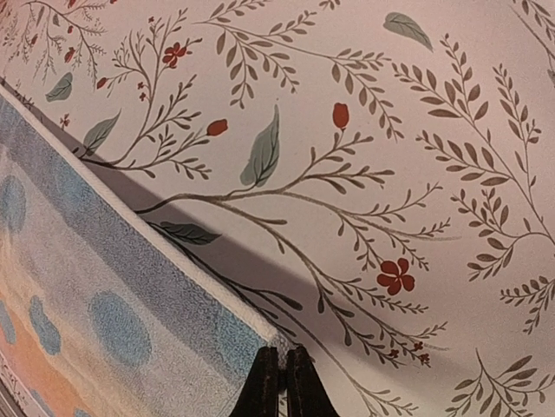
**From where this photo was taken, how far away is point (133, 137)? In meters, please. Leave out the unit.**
0.130

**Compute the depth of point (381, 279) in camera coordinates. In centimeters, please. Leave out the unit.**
10.4

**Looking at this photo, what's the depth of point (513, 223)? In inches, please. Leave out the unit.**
3.5

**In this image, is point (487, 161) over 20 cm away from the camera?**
No.

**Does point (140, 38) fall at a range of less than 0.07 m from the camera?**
No.

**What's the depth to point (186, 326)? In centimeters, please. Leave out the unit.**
12.4

